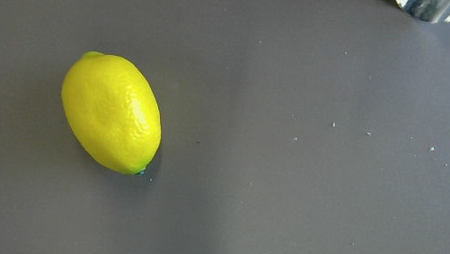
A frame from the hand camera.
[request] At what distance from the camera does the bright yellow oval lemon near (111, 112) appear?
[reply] 0.283 metres
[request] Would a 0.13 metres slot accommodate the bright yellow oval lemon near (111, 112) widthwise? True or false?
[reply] true
